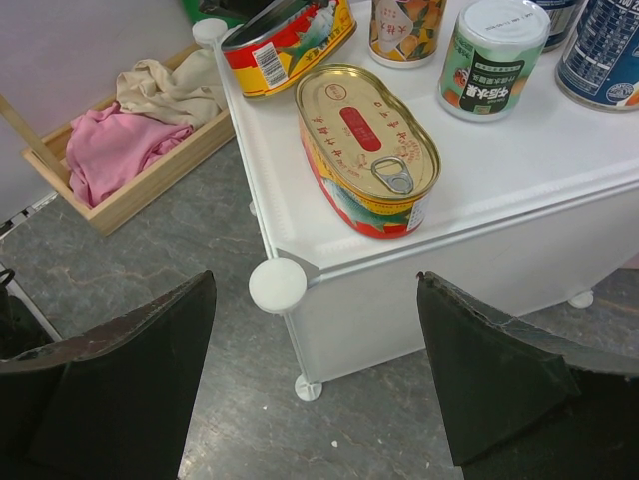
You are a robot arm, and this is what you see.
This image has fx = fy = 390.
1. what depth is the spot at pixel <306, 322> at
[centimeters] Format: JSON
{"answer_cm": 30.5}
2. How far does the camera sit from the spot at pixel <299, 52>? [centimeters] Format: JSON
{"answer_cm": 30.6}
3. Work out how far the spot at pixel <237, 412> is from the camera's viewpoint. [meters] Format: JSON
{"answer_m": 0.495}
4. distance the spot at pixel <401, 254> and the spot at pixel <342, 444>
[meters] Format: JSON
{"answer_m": 0.319}
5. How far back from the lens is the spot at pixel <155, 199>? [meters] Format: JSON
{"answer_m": 0.682}
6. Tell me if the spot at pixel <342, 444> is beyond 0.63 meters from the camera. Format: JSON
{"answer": false}
